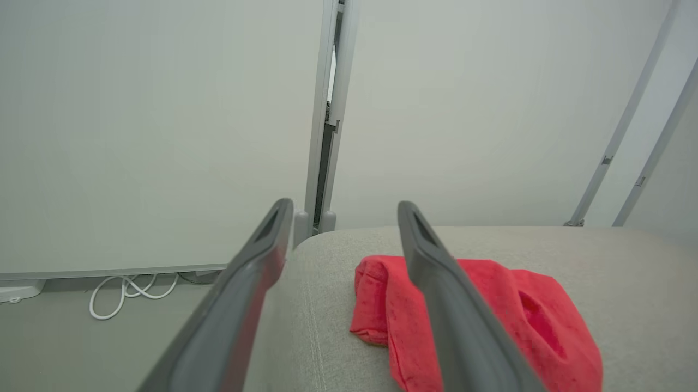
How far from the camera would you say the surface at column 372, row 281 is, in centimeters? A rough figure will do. Roughly 28cm from the viewpoint.
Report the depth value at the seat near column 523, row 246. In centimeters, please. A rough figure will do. The camera is 47cm from the seat near column 523, row 246.
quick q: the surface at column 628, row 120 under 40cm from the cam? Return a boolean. false
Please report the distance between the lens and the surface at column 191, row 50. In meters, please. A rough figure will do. The depth is 0.52m.
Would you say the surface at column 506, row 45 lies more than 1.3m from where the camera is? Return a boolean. false
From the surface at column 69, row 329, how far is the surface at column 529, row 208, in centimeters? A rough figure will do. Best guess: 144cm.
